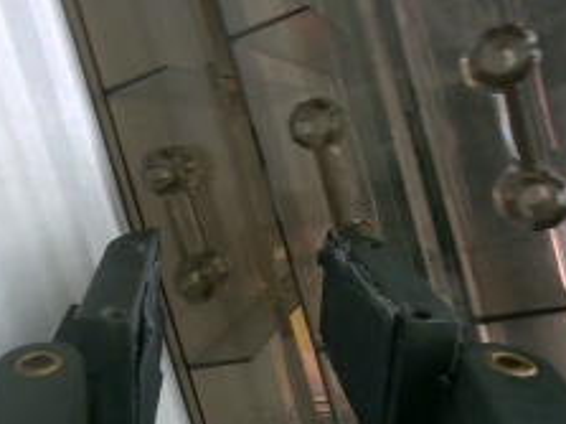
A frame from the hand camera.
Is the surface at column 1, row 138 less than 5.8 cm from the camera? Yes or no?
No.

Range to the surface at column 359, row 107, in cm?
It's roughly 11.5 cm from the lens.

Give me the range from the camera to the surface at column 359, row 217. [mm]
116 mm or so.

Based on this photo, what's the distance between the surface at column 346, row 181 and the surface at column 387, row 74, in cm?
2.2 cm or so.

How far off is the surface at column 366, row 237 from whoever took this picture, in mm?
Depth: 110 mm.

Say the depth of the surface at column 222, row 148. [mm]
Roughly 123 mm from the viewpoint.

